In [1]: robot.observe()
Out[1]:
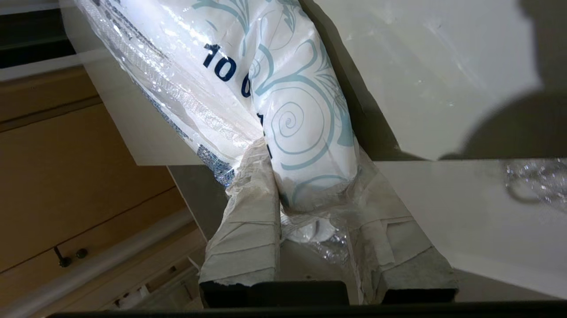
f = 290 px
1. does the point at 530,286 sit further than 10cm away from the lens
Yes.
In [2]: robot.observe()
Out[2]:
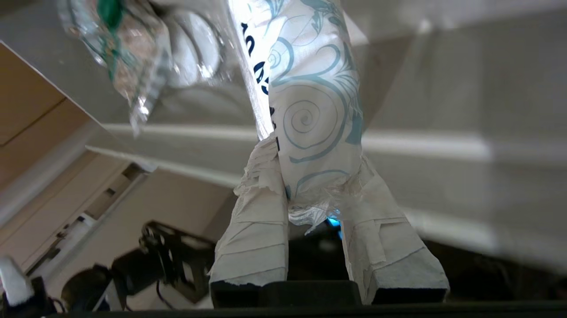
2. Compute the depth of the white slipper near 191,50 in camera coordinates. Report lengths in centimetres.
45.8
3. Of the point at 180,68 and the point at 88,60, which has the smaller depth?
point at 180,68
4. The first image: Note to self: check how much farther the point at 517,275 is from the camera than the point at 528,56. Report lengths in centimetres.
10.0
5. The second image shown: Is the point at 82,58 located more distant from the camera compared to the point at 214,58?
Yes.
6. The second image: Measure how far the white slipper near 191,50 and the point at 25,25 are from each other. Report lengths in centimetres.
39.8
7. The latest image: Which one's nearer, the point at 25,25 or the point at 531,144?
point at 531,144
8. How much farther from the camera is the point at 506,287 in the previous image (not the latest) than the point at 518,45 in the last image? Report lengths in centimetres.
6.4
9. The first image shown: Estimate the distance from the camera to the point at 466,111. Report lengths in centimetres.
21.1
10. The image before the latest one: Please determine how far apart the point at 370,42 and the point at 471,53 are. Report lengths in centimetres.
7.3
